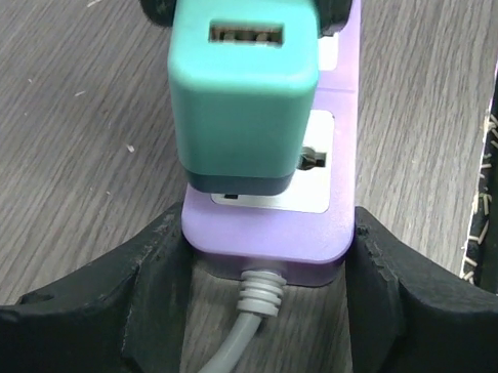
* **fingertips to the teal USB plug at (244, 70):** 9 cm.
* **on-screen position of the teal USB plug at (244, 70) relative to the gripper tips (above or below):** Above.
